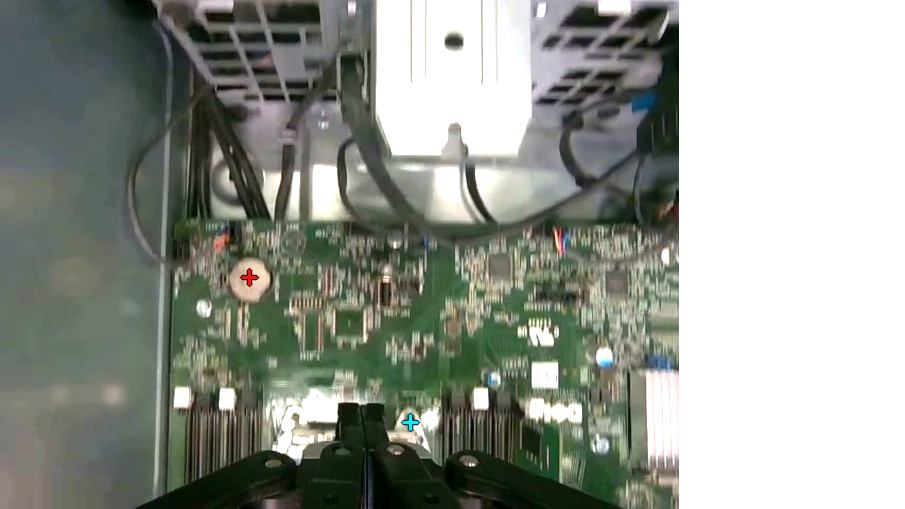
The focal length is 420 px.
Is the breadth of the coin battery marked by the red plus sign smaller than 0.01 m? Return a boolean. False
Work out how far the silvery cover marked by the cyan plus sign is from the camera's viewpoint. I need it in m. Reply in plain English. Looks like 0.203 m.
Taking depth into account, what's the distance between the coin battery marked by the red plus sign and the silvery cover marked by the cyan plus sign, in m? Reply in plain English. roughly 0.105 m
